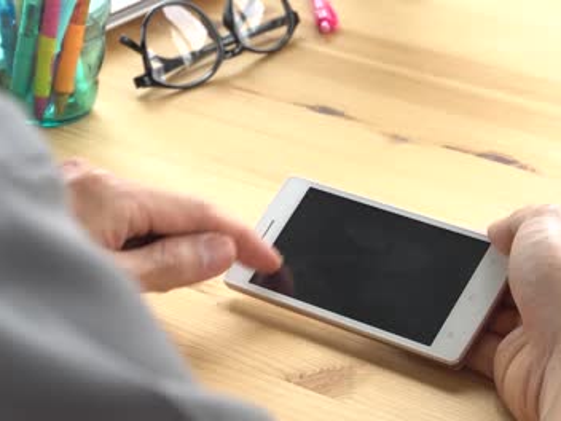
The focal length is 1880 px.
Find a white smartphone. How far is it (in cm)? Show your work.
Position in the image: (376, 271)
Edges: (258, 230), (494, 303)
Apparent size = √((494 − 258)² + (303 − 230)²) = 247 px
Physical size ≈ 12.3 cm
Distance from the camera = focal length × physical size ÷ apparent size = 1880 × 12.3 ÷ 247 = 93.6 cm
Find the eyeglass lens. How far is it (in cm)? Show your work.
Position in the image: (180, 47)
Edges: (164, 7), (193, 82)
Apparent size = √((193 − 164)² + (82 − 7)²) = 80 px
Physical size ≈ 4.8 cm
Distance from the camera = focal length × physical size ÷ apparent size = 1880 × 4.8 ÷ 80 = 112.8 cm
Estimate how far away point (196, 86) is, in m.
1.10
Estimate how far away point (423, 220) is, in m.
0.96
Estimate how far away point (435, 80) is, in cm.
109.8
